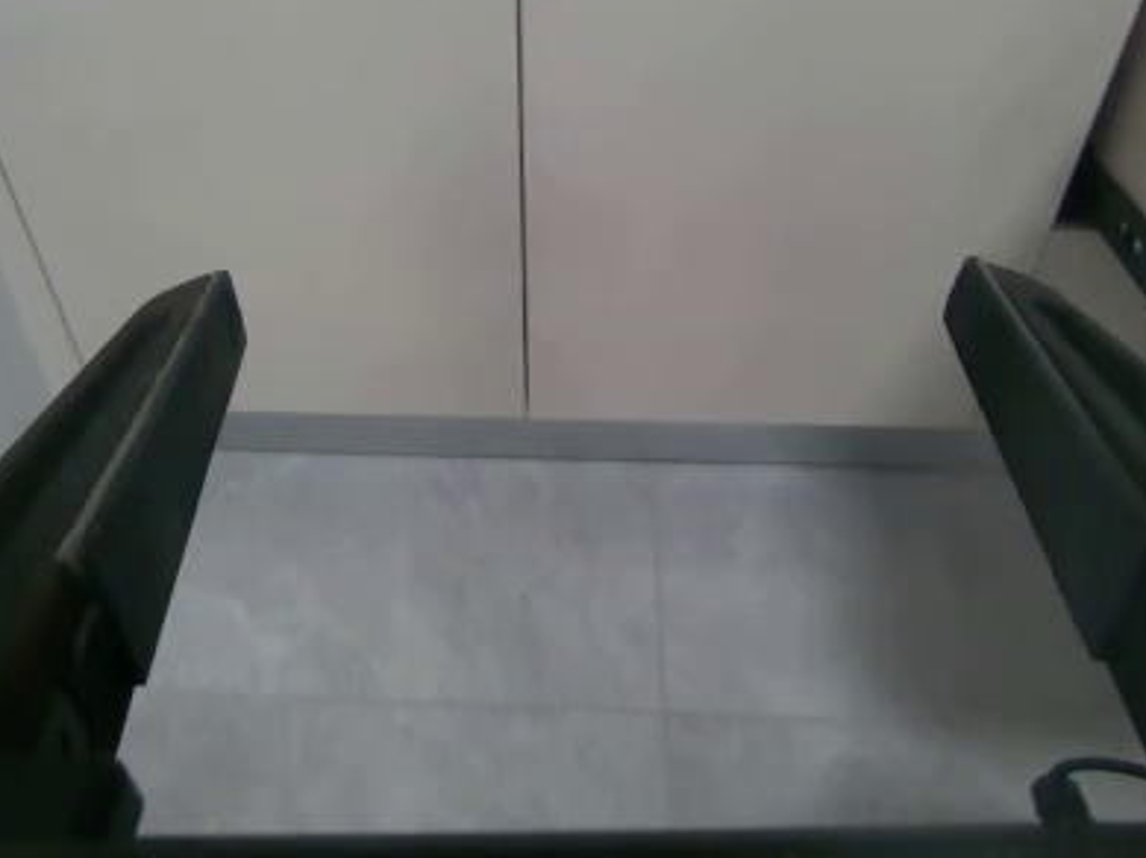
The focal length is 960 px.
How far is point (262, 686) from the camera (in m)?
0.849
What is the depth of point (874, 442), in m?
1.010
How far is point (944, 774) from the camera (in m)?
0.762
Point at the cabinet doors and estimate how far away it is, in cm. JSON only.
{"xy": [768, 66], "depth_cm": 66.9}
